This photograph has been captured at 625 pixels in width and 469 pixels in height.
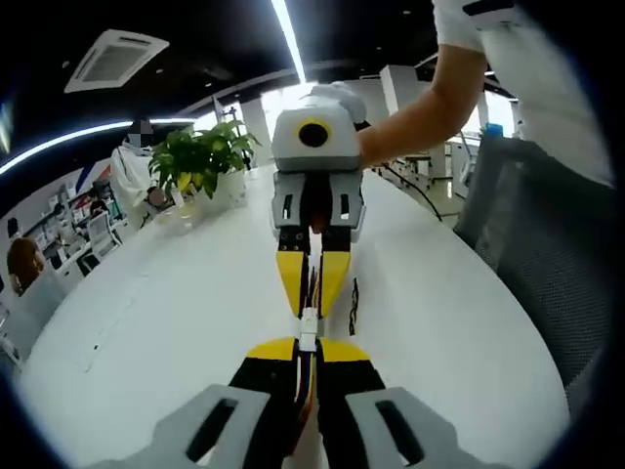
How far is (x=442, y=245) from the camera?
0.252 meters

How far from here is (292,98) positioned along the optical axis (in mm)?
4278

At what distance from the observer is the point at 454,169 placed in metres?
2.397

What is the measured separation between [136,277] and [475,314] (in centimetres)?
61.6

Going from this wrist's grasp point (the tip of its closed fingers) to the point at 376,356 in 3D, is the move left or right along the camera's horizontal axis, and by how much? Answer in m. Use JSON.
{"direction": "right", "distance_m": 0.057}

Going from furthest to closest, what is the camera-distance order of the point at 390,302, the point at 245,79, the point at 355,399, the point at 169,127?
the point at 169,127
the point at 245,79
the point at 390,302
the point at 355,399

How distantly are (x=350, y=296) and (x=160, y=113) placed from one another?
592.1 cm

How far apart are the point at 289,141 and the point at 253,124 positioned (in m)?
5.560

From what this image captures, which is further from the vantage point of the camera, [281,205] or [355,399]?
[281,205]

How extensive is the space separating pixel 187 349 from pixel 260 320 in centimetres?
9.5

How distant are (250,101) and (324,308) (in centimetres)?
584.4

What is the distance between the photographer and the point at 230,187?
1.990ft

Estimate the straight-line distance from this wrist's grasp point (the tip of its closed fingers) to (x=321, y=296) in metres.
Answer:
0.023

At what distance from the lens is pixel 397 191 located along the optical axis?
1.568 feet

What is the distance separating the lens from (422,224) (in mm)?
315

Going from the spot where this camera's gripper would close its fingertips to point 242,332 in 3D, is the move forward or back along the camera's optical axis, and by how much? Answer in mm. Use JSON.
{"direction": "forward", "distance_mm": 70}

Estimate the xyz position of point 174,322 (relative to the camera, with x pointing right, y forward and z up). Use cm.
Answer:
(-18.3, 21.7, -10.7)

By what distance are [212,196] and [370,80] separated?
217.26 inches

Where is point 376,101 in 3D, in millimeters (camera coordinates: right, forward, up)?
(1663, 4144, 3600)

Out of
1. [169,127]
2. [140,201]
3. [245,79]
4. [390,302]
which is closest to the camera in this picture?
[390,302]

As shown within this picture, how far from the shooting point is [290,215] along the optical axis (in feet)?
0.553

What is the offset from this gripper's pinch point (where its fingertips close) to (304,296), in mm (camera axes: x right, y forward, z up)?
(-2, 25, 11)

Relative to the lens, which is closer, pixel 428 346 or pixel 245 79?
pixel 428 346

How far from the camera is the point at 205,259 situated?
0.361m

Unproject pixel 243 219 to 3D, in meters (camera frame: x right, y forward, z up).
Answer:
(-0.176, 0.519, 0.062)

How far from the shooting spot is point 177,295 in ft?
0.889
